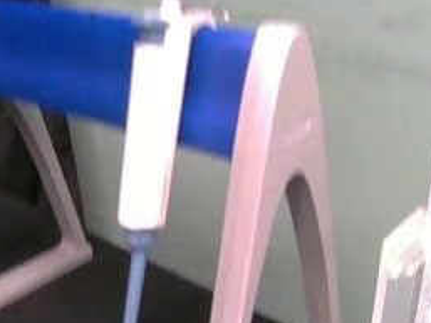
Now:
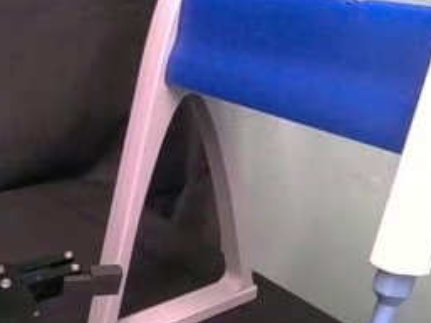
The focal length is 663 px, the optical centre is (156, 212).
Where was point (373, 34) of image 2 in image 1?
[109, 40]
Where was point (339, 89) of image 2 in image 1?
[93, 85]
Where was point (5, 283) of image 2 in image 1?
out of view
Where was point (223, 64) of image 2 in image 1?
[11, 69]
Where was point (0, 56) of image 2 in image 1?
out of view
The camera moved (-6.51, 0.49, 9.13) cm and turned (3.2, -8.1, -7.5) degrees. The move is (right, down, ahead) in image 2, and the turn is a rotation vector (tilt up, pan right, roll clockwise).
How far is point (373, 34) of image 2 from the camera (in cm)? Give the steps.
Same point in image 1: (109, 40)
Lens distortion: small
Without the rotation = (109, 40) rotated by (-3.2, 8.1, 7.5) degrees = (223, 80)
Disparity in x = 223 - 373 = -150 px
Pixels from centre = 223 - 156 = 67 px
Depth = (focal length · move right - pixels from centre · move ahead) / disparity = (663 · (-6.51) - 67 · 9.13) / (-150) = (-4316.13 - 611.71) / (-150) = -4927.84 / (-150) = 32.9 cm
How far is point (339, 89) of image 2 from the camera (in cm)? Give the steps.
Same point in image 1: (93, 85)
Lens distortion: small
Without the rotation = (93, 85) rotated by (-3.2, 8.1, 7.5) degrees = (201, 122)
Disparity in x = 201 - 339 = -138 px
Pixels from centre = 201 - 156 = 45 px
Depth = (focal length · move right - pixels from centre · move ahead) / disparity = (663 · (-6.51) - 45 · 9.13) / (-138) = (-4316.13 - 410.85) / (-138) = -4726.98 / (-138) = 34.3 cm
